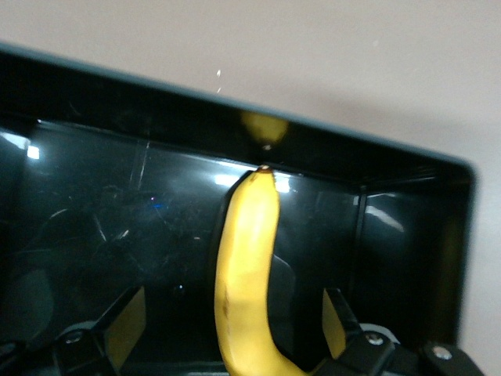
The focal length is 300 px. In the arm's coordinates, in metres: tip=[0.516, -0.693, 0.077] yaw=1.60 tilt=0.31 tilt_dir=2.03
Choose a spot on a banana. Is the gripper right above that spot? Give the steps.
Banana: at (246, 274)
Spot straight below the gripper: (220, 285)
Error right in the picture ≈ 0.017 m
Error up in the picture ≈ 0.007 m
Picture right, in the arm's axes = (cos(yaw), sin(yaw)) = (cos(1.60), sin(1.60)) = (-0.029, 1.000)
Picture up, in the arm's axes = (-sin(yaw), cos(yaw)) = (-1.000, -0.029)
Move = error right × picture right + error up × picture up = 0.017 × (-0.029, 1.000) + 0.007 × (-1.000, -0.029) = (-0.007, 0.017) m
New position = tip + move = (0.516, -0.693) + (-0.007, 0.017) = (0.509, -0.676) m
Length of the move = √((-0.007)² + 0.017²) = 0.018 m
Lined up (within 0.02 m)? 0.018 < 0.02, so yes
